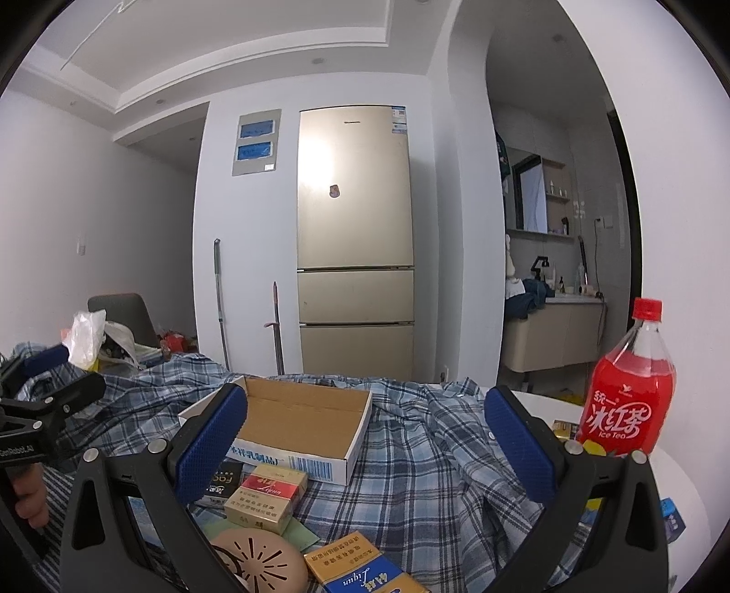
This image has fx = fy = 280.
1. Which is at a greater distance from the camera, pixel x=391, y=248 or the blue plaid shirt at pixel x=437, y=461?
pixel x=391, y=248
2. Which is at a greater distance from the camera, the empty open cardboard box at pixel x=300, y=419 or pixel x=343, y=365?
pixel x=343, y=365
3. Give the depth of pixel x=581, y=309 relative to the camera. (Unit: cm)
127.5cm
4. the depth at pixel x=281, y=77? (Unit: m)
1.540m
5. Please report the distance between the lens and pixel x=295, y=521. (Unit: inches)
8.0in
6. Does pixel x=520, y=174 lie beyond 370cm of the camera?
no
